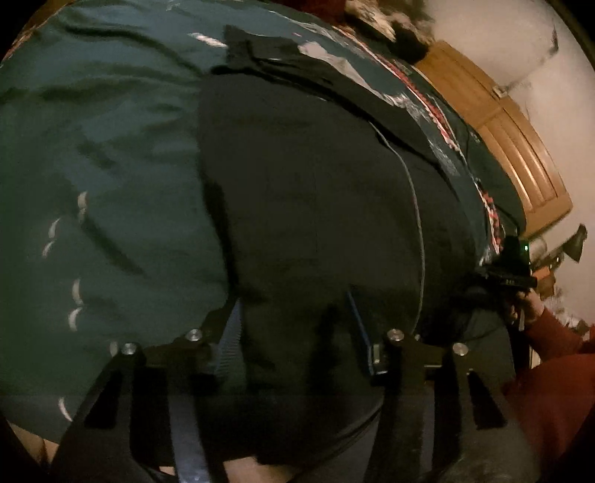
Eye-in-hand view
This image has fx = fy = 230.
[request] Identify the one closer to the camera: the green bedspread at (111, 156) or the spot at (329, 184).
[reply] The green bedspread at (111, 156).
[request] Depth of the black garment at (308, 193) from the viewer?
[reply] 17.4 cm.
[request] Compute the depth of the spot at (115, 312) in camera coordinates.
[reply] 8.3 cm.
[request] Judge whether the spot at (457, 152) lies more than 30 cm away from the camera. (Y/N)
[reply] Y.
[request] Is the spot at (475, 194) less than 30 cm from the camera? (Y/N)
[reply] N.
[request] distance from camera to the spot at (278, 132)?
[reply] 18.6 cm.
